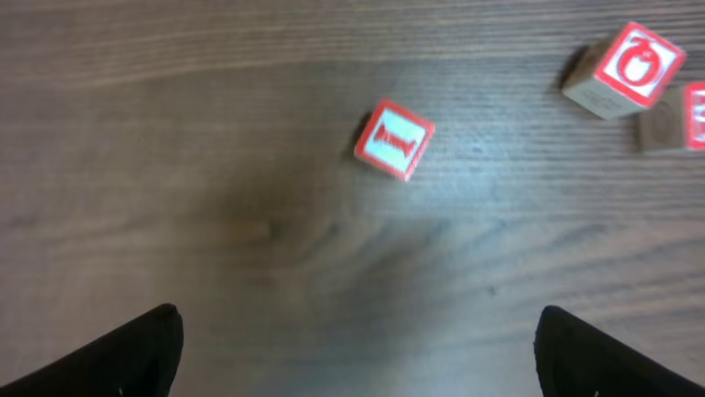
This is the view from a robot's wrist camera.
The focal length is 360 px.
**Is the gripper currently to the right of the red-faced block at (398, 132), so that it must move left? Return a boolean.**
false

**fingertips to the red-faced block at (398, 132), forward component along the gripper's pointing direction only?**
around 9.5 centimeters

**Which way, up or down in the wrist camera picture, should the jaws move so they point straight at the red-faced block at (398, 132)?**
up

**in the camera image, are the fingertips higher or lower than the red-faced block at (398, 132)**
lower

